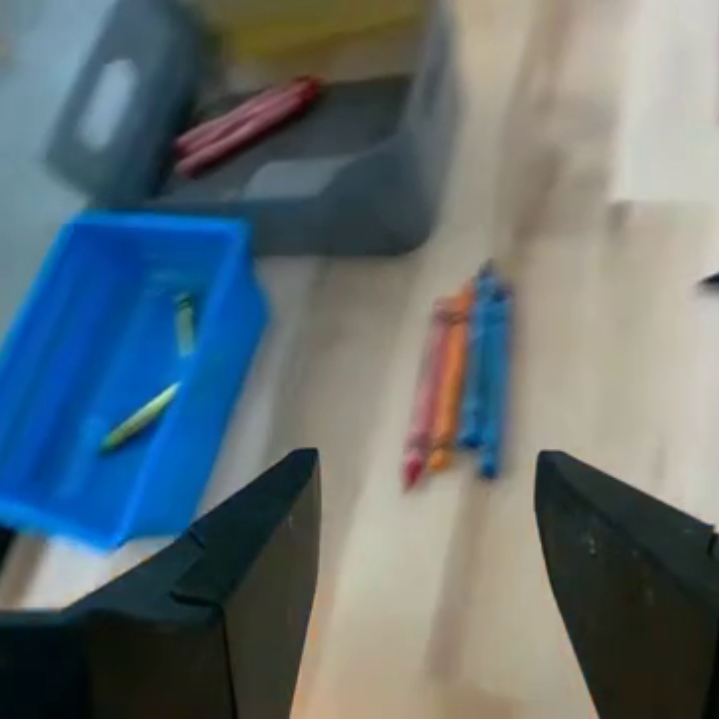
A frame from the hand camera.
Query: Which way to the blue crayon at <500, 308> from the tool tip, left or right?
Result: Right.
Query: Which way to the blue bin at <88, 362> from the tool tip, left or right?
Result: Left.
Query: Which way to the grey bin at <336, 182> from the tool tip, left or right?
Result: Left.
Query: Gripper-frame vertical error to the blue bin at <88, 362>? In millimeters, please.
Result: Down by 62 millimeters.
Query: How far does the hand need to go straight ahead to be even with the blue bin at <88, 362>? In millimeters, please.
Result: About 232 millimeters.
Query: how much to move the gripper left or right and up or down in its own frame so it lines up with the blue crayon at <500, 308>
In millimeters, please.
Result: Right by 48 millimeters, down by 21 millimeters.
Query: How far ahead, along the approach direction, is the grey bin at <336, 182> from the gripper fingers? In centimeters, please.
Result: About 18.8 centimeters.
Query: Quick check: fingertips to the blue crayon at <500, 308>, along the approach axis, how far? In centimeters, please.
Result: About 18.9 centimeters.
